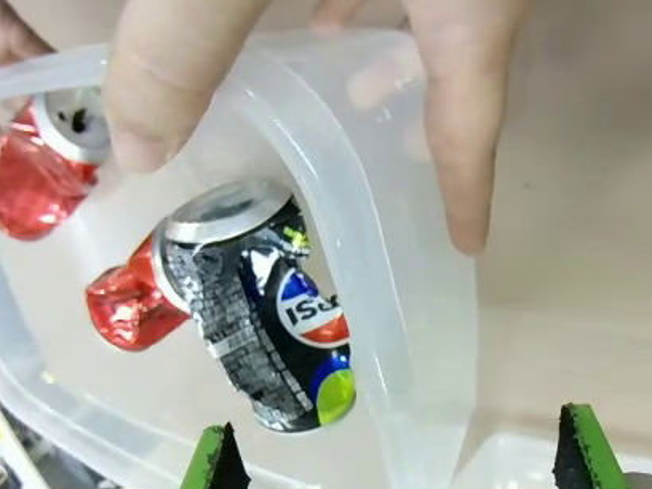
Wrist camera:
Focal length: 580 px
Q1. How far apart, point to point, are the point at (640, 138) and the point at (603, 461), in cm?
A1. 20.4cm.

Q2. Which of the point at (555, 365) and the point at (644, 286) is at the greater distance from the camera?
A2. The point at (555, 365).

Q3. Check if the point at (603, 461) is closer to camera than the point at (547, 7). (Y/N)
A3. Y.

